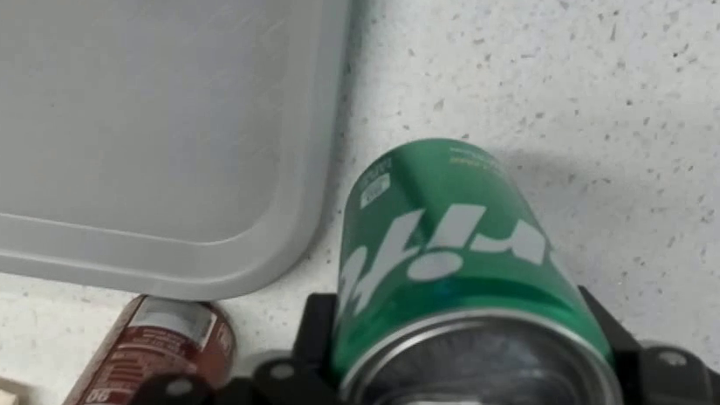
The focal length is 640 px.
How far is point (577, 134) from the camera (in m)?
0.242
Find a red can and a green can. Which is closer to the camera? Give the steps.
Red can: at (172, 339), depth ≈ 25.9 cm
Green can: at (475, 353), depth ≈ 12.4 cm
Depths: 12.4 < 25.9
Closer to the camera: green can
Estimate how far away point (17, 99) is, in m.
0.251
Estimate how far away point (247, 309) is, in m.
0.296
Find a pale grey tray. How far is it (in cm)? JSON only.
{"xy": [48, 109], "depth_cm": 25.2}
